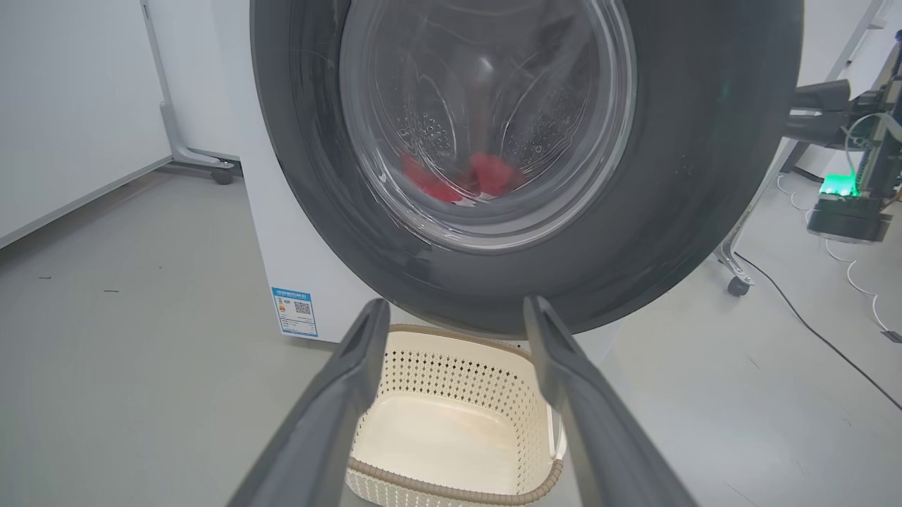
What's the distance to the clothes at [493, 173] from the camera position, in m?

0.49

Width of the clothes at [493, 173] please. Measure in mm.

51

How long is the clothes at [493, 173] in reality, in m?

0.07

